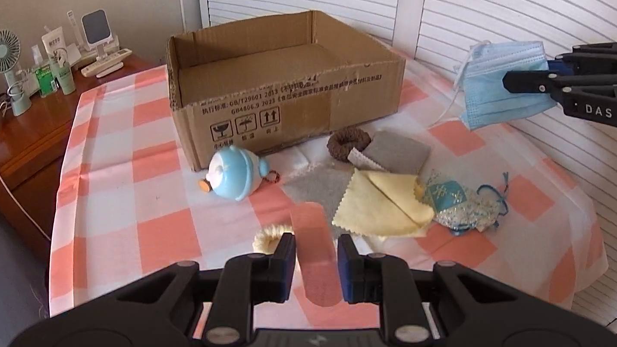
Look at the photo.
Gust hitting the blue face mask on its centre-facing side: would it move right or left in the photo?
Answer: right
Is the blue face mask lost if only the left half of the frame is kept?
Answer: yes
